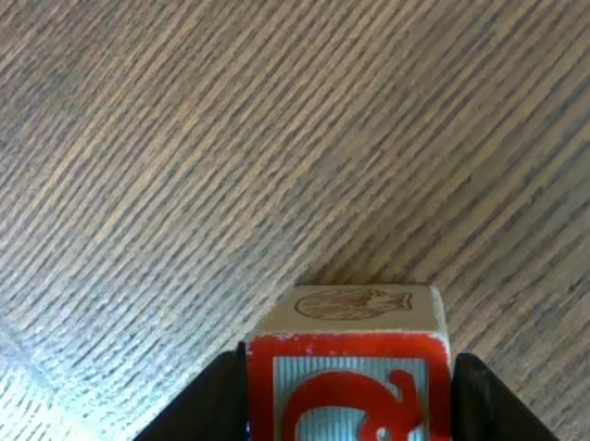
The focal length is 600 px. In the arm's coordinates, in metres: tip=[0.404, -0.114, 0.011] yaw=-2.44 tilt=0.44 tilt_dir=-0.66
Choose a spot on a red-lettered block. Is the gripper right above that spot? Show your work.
Red-lettered block: at (347, 315)
Where the gripper would land: (348, 381)
Gap right in the picture ≈ 0.000 m
Gap up in the picture ≈ 0.011 m
Picture right, in the arm's axes = (cos(yaw), sin(yaw)) = (cos(-2.44), sin(-2.44)) = (-0.764, -0.645)
Picture up, in the arm's axes = (-sin(yaw), cos(yaw)) = (0.645, -0.764)
Move = gap right × picture right + gap up × picture up = 0.000 × (-0.764, -0.645) + 0.011 × (0.645, -0.764) = (0.007, -0.008) m
Target = tip + move = (0.404, -0.114) + (0.007, -0.008) = (0.411, -0.122) m
Length of the move = √(0.007² + (-0.008)²) = 0.011 m
Lined up (within 0.02 m)? 0.011 < 0.02, so yes
